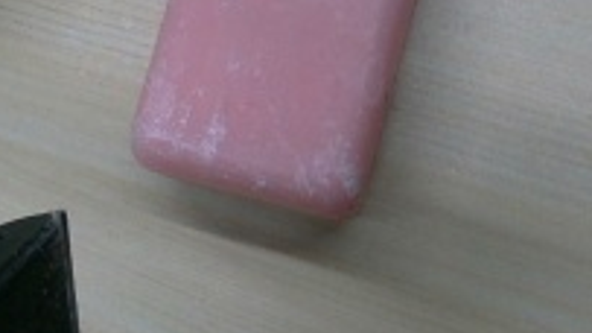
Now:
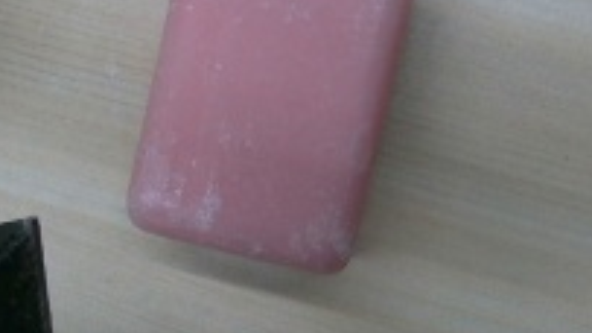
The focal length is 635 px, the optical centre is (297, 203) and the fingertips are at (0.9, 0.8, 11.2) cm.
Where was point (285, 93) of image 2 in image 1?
[296, 22]
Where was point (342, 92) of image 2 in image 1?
[355, 20]
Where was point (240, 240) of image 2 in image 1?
[244, 173]
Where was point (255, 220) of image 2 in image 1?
[260, 151]
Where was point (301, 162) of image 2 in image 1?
[310, 91]
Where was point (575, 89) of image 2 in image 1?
out of view
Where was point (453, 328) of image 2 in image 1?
[469, 294]
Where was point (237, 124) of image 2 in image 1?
[246, 53]
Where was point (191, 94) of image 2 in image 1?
[201, 24]
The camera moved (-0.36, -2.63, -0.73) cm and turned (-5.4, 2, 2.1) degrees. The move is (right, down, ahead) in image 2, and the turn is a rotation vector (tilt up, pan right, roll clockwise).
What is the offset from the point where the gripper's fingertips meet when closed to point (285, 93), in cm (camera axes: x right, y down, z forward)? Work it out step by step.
Match in image 1: (296, 22)
Lens distortion: small
Corrected for the turn = (296, 22) rotated by (5.4, -2, -2.1) degrees = (265, -44)
Disparity in y = -44 - 93 = -137 px
Pixels from centre = -44 - 203 = -247 px
Depth = (focal length * move down - pixels from centre * move ahead) / disparity = (635 * (-2.63) - (-247) * (-0.73)) / (-137) = (-1670.05 - 180.31) / (-137) = -1850.36 / (-137) = 13.5 cm
Right of the camera = (x - centre x) * depth / focal length = (285 - 297) * 13.5 / 635 = -0.3 cm
Down from the camera = (y - centre y) * depth / focal length = (93 - 203) * 13.5 / 635 = -2.3 cm
Offset = (right, down, depth) - fingertips = (-0.3, -2.3, 13.5) - (0.9, 0.8, 11.2) = (-1.2, -3.1, 2.3) cm
Is that point where the fingertips would close? no
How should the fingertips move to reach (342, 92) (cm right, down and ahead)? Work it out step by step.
Match in image 1: (355, 20)
Lens distortion: small
Corrected for the turn = (355, 20) rotated by (5.4, -2, -2.1) degrees = (326, -48)
Disparity in y = -48 - 92 = -140 px
Pixels from centre = -48 - 203 = -251 px
Depth = (focal length * move down - pixels from centre * move ahead) / disparity = (635 * (-2.63) - (-251) * (-0.73)) / (-140) = (-1670.05 - 183.23) / (-140) = -1853.28 / (-140) = 13.2 cm
Right of the camera = (x - centre x) * depth / focal length = (342 - 297) * 13.2 / 635 = 0.9 cm
Down from the camera = (y - centre y) * depth / focal length = (92 - 203) * 13.2 / 635 = -2.3 cm
Offset = (right, down, depth) - fingertips = (0.9, -2.3, 13.2) - (0.9, 0.8, 11.2) = (0.0, -3.1, 2.0) cm
Is that point where the fingertips would close? no
